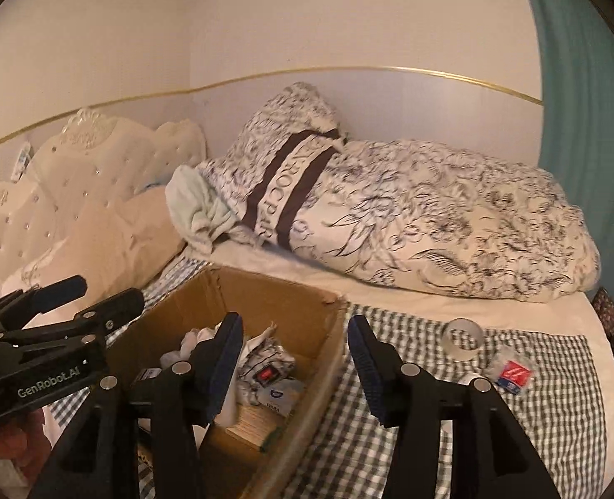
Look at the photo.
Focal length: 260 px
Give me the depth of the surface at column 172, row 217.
26.4 inches
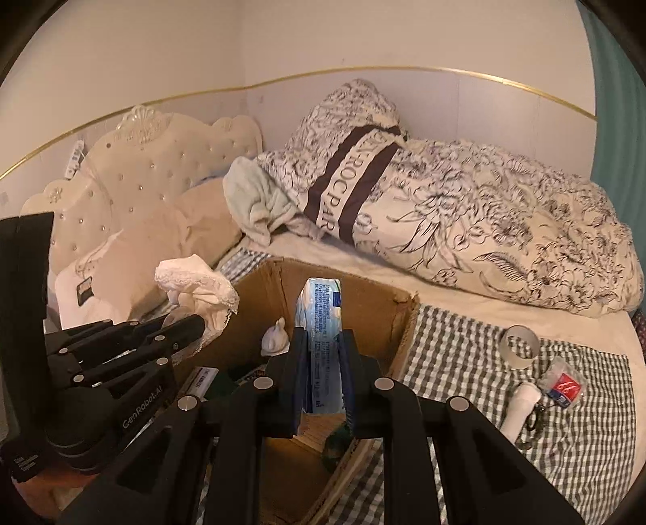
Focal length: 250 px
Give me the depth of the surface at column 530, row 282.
15.2 inches
